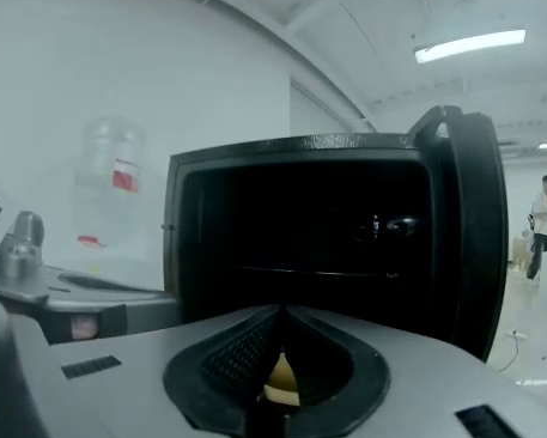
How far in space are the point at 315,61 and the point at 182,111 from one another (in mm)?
1493

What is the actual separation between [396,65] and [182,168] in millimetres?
2613

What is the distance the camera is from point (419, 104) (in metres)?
1.77

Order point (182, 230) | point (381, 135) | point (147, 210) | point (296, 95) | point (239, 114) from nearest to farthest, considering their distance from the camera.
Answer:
point (381, 135) → point (182, 230) → point (147, 210) → point (239, 114) → point (296, 95)

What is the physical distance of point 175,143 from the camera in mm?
849

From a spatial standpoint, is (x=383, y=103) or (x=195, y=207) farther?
(x=383, y=103)

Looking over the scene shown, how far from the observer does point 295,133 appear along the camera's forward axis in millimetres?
1619

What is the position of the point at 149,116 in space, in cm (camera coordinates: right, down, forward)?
(-63.7, -50.8, 74.9)

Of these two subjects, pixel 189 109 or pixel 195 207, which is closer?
pixel 195 207

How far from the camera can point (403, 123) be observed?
8.430 feet

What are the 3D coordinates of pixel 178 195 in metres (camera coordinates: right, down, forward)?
(-0.136, -0.033, 0.245)

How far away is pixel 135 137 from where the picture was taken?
22.55 inches

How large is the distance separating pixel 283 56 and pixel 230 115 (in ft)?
3.31

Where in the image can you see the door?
(470,230)

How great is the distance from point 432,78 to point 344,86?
4.087 ft

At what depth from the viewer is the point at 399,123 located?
8.569 feet

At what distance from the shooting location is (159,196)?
2.660 ft

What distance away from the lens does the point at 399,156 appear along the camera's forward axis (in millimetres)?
159
